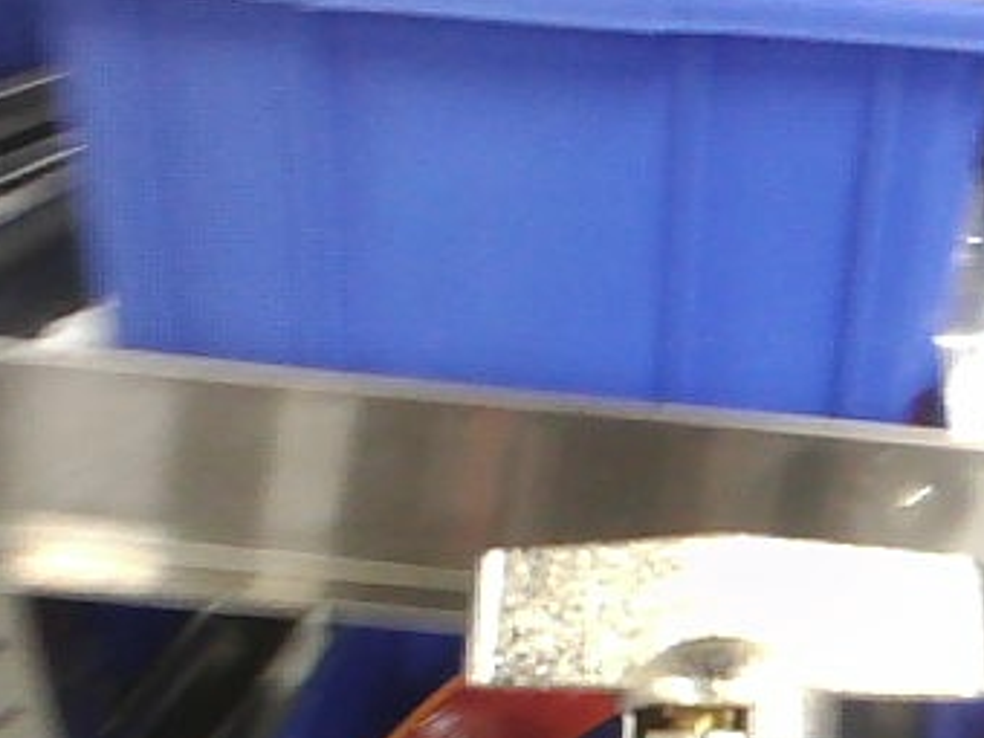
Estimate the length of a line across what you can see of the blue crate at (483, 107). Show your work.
Real span ~ 33.1 cm
Edge pixels: (74, 73), (980, 150)
Span in pixels = sqrt((980 - 74)**2 + (150 - 73)**2) = 909 px
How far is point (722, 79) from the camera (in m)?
0.47
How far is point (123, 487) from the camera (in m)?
0.55
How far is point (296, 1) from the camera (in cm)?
47.9
